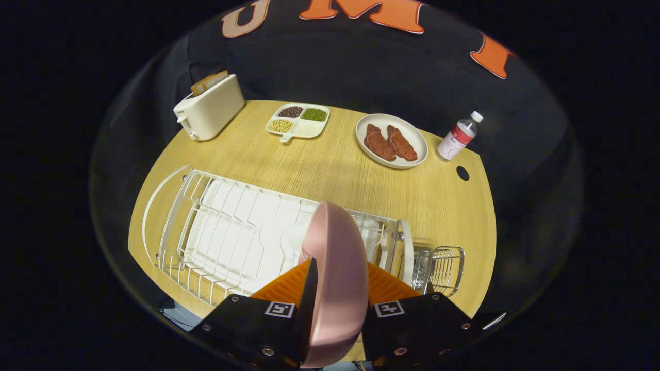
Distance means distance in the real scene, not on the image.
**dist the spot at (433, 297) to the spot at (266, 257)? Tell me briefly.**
About 0.259 m.

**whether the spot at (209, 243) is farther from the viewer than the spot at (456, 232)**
No

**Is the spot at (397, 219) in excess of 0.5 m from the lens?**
No

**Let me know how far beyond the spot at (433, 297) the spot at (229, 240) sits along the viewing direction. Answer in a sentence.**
The spot at (229, 240) is farther by 0.189 m.

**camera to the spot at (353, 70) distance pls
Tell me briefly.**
Somewhere near 0.345 m.

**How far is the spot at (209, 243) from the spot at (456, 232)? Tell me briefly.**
approx 0.523 m

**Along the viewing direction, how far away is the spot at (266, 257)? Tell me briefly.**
0.248 m from the camera.

